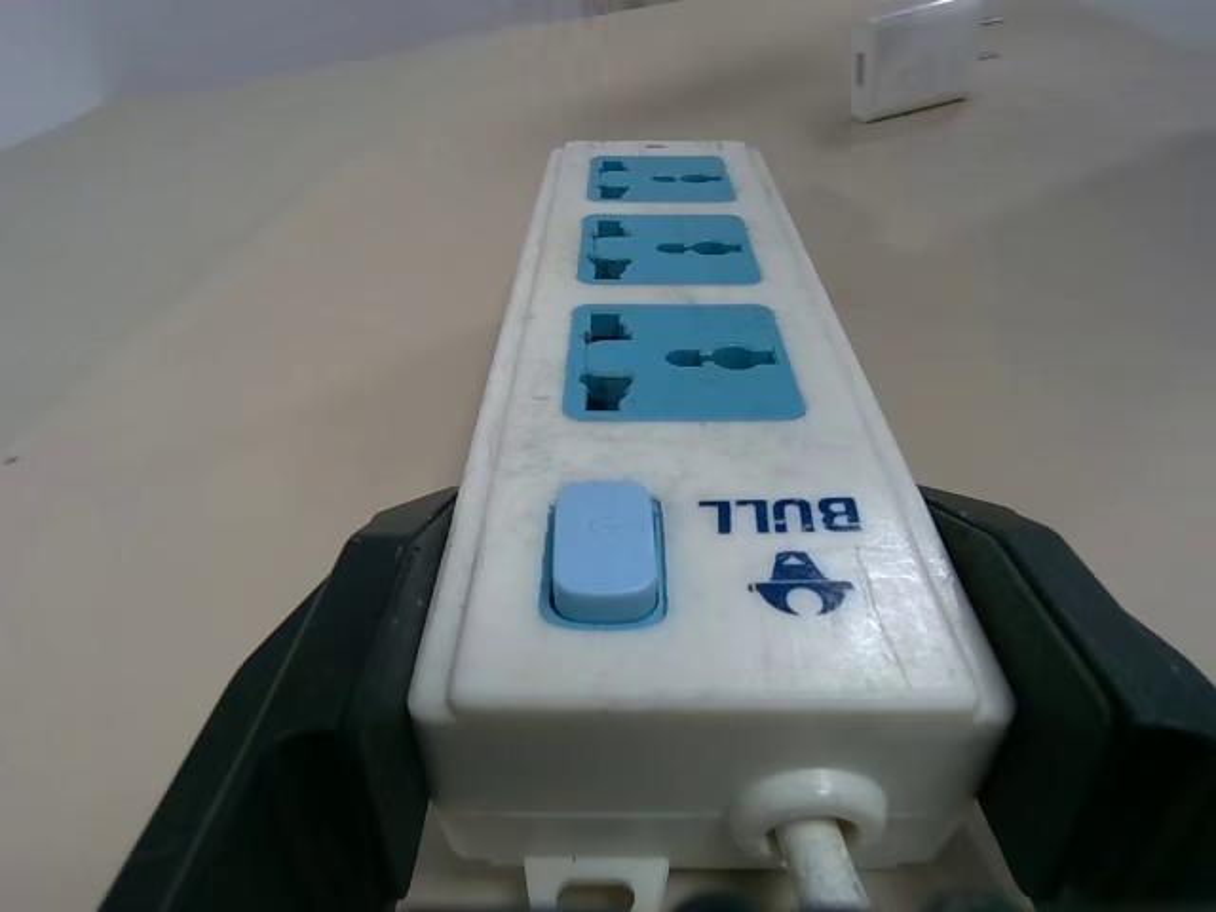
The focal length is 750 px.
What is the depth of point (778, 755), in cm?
6.8
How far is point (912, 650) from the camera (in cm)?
6.8
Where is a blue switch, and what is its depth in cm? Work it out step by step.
Location: (605, 570)
Edge pixels: (551, 552), (660, 552)
Size in pixels = 660 − 551 = 109 px
Actual size ≈ 1.1 cm
Depth = focal length × actual size / size in pixels = 750 × 1.1 / 109 = 7.6 cm
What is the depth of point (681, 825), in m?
0.07
